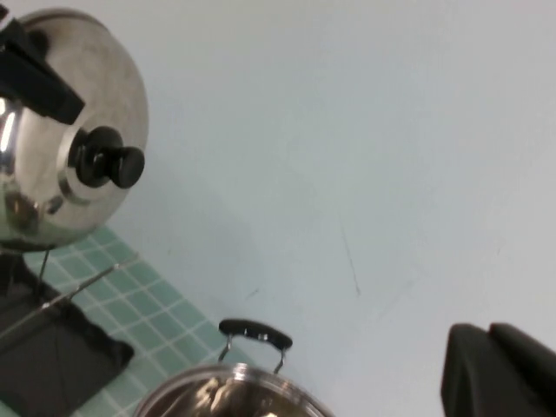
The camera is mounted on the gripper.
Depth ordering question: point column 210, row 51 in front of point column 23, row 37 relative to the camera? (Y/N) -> N
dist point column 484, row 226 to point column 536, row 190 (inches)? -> 2.3 in
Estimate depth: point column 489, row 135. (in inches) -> 19.9 in
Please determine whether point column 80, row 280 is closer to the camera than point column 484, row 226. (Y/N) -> N
